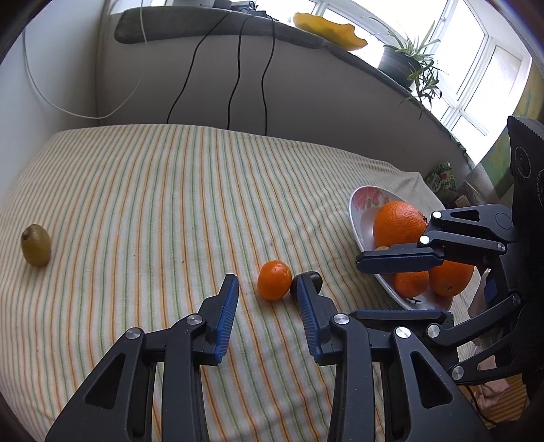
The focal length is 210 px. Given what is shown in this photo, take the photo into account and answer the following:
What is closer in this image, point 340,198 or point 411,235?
point 411,235

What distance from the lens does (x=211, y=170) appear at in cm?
21.0

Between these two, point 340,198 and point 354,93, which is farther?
point 354,93

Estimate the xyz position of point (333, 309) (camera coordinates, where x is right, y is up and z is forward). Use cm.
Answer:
(3.0, -3.8, 8.8)

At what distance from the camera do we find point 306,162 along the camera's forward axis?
0.931 ft

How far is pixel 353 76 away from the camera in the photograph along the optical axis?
37.1 centimetres

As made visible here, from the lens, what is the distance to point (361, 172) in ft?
1.088

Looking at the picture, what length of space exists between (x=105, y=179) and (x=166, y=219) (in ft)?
0.290

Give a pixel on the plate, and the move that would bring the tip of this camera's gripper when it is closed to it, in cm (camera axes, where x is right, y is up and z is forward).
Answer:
(360, 204), offset (10.5, 6.0, 9.1)

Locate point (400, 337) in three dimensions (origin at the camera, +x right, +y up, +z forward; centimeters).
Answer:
(5.1, -4.3, 6.1)

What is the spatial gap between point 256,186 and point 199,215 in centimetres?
7.2

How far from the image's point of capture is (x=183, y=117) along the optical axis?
372mm

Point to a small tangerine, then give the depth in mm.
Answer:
(274,281), 138 mm

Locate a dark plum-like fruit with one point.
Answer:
(315, 276)

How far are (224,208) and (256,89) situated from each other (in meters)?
0.322

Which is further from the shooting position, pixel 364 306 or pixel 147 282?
pixel 364 306

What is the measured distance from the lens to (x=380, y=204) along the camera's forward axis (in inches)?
9.69

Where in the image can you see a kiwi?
(36,245)

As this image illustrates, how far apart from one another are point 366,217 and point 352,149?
1.376 ft

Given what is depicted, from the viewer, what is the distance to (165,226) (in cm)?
15.6

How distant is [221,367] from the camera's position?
0.105 m
